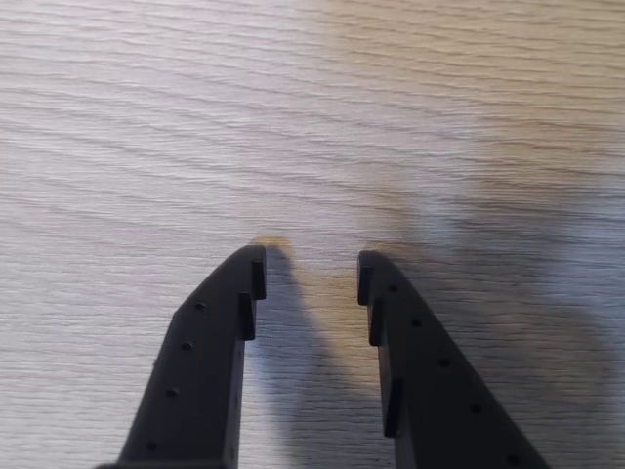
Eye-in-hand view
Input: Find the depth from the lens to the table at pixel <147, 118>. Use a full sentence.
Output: Seen from the camera, the table at pixel <147, 118> lies at a depth of 5 inches.
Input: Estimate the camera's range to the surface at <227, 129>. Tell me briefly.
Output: The depth of the surface at <227, 129> is 5 inches.
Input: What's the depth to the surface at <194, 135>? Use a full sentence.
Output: The z-distance from the camera to the surface at <194, 135> is 5 inches.
